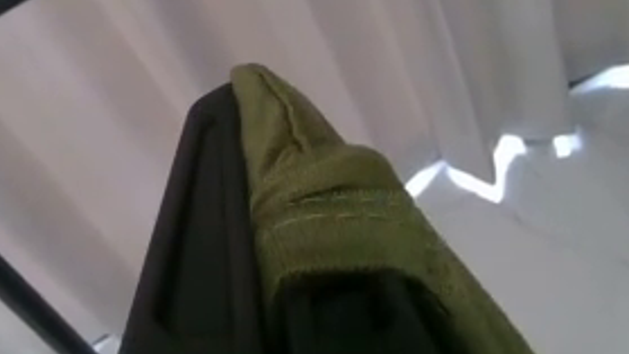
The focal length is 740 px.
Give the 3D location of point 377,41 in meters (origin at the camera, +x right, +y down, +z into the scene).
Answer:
(0.109, -0.245, 1.334)

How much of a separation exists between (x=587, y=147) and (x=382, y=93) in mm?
437

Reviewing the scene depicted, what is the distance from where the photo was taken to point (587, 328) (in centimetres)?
131.7

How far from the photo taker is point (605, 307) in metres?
1.330

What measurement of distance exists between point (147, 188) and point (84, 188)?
118mm

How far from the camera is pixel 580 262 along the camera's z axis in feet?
4.579

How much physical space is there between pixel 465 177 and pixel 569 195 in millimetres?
195

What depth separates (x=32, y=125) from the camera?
1163 millimetres

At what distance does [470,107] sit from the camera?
1.411 m

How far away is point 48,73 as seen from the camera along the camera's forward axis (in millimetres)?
1106

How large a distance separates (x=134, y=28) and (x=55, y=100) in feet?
0.604

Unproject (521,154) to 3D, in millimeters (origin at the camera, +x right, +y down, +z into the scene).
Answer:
(413, -50, 1579)

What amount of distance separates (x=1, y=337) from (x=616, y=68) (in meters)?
1.395

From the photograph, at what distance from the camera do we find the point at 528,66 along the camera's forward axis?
4.684ft

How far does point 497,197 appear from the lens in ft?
5.041

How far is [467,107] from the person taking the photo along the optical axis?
141.1cm

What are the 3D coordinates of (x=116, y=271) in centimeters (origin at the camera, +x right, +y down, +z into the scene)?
(-40.5, 19.5, 145.4)

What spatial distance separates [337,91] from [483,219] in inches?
15.87
